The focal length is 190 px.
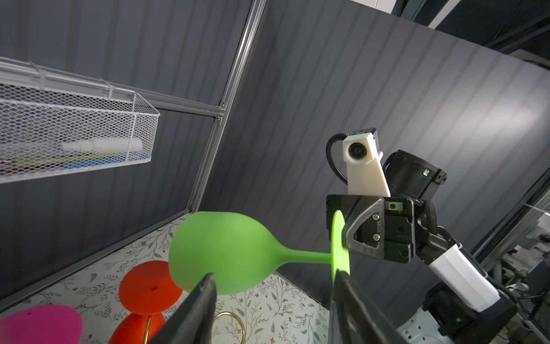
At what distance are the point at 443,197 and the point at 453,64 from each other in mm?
373

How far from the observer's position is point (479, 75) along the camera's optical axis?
1.776 feet

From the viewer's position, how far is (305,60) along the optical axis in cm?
67.9

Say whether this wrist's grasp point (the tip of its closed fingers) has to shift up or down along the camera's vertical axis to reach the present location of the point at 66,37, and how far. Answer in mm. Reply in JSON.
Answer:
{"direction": "up", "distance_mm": 264}

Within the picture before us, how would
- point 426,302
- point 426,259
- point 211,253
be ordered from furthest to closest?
point 426,302, point 426,259, point 211,253

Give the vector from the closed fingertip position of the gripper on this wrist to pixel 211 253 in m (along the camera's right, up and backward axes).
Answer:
(-0.058, -0.020, -0.085)

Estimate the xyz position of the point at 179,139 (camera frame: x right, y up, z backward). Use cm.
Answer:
(-33.6, 10.8, -67.4)

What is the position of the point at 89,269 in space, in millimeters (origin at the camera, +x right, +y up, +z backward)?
(-504, -246, -520)

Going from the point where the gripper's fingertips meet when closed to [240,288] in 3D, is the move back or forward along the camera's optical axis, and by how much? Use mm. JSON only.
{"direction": "forward", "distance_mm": 87}

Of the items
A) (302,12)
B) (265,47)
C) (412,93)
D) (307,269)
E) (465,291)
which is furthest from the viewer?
(307,269)

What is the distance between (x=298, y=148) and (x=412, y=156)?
472 mm

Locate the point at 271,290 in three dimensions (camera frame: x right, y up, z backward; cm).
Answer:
(-1.2, -40.8, -71.1)

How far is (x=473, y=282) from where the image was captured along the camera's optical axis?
326mm

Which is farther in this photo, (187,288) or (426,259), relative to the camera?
(426,259)

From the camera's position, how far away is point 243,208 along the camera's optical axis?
863 millimetres

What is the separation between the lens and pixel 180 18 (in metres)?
0.48

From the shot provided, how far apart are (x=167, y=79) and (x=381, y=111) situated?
2.152 feet

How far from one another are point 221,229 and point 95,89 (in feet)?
1.35

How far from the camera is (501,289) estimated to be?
377 mm

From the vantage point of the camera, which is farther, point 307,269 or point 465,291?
point 307,269

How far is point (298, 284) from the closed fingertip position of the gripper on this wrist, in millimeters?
856

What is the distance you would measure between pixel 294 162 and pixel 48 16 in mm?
652

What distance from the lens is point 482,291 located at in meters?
0.33

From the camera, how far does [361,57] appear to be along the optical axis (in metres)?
0.62

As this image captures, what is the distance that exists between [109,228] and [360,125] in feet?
2.82

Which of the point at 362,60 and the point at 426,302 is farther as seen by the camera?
the point at 362,60

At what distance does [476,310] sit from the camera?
0.35 meters
